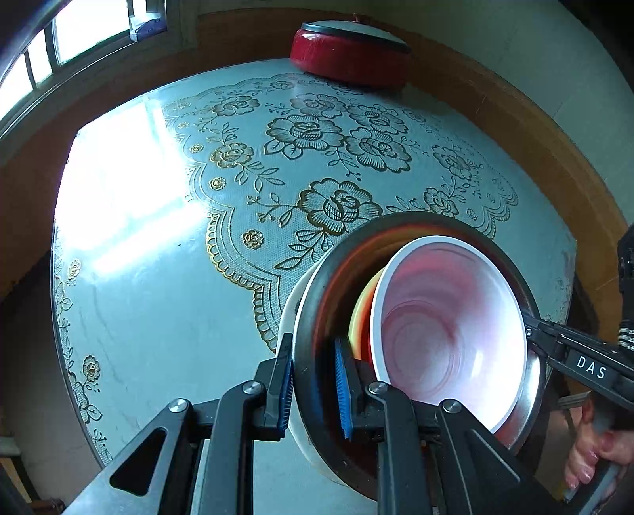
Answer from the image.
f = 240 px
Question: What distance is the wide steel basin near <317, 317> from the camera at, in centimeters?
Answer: 11.0

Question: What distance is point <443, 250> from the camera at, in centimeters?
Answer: 13.2

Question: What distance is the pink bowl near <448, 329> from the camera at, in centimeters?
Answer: 15.5

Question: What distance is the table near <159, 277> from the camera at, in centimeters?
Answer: 19.3

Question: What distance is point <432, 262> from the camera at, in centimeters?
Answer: 13.5

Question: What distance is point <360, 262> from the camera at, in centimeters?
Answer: 12.6

